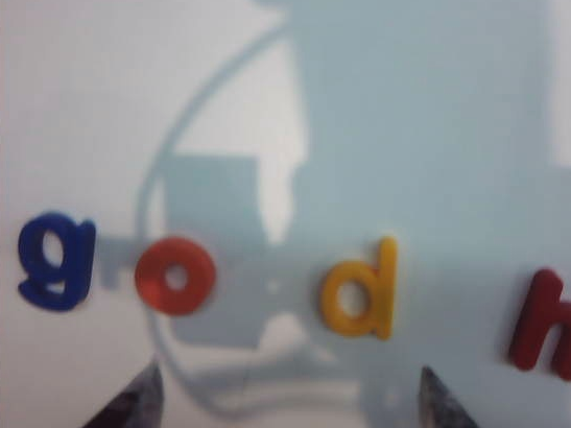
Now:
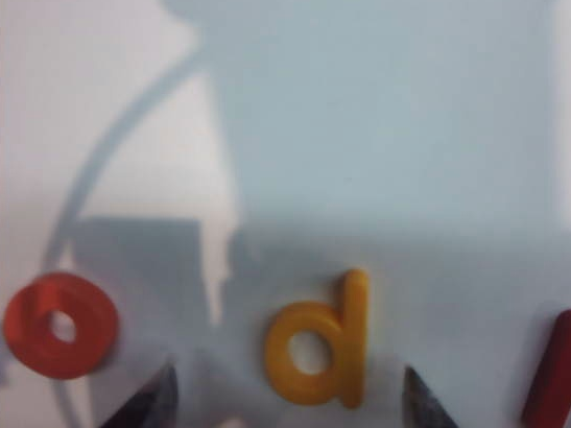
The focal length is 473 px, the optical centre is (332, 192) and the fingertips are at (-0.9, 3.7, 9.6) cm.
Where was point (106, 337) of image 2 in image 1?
[209, 283]
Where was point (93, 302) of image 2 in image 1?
[200, 258]
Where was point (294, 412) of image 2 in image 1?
[340, 344]
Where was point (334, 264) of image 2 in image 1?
[372, 231]
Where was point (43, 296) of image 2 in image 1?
[166, 254]
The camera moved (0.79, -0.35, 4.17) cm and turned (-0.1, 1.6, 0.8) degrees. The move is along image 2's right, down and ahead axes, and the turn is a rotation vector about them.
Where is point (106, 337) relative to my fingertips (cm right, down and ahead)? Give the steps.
Match in image 1: (209, 283)
Lens distortion: small
Corrected for the turn = (209, 283) rotated by (0.1, -1.6, -0.8) degrees = (196, 285)
Shift in x = 196 - 106 = 90 px
Pixels from centre = 196 - 332 = -136 px
Depth = (focal length * move right - pixels from centre * move ahead) / shift = (473 * 0.79 - (-136) * 4.17) / 90 = (373.67 - (-567.12)) / 90 = 940.79 / 90 = 10.5 cm
Right of the camera = (x - centre x) * depth / focal length = (106 - 332) * 10.5 / 473 = -5.0 cm
Down from the camera = (y - centre y) * depth / focal length = (337 - 192) * 10.5 / 473 = 3.2 cm
From the fingertips = (right, down, depth) - fingertips = (-5.0, 3.2, 10.5) - (-0.9, 3.7, 9.6) = (-4.1, -0.5, 0.9) cm
Would closing now pinch that exact spot? maybe
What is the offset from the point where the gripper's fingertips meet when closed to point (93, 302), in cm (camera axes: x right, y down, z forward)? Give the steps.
Match in image 1: (200, 258)
Lens distortion: small
Corrected for the turn = (200, 258) rotated by (0.1, -1.6, -0.8) degrees = (187, 260)
Shift in x = 187 - 93 = 94 px
Pixels from centre = 187 - 332 = -145 px
Depth = (focal length * move right - pixels from centre * move ahead) / shift = (473 * 0.79 - (-145) * 4.17) / 94 = (373.67 - (-604.65)) / 94 = 978.32 / 94 = 10.4 cm
Right of the camera = (x - centre x) * depth / focal length = (93 - 332) * 10.4 / 473 = -5.3 cm
Down from the camera = (y - centre y) * depth / focal length = (302 - 192) * 10.4 / 473 = 2.4 cm
From the fingertips = (right, down, depth) - fingertips = (-5.3, 2.4, 10.4) - (-0.9, 3.7, 9.6) = (-4.4, -1.3, 0.8) cm
Would closing now pinch that exact spot? maybe
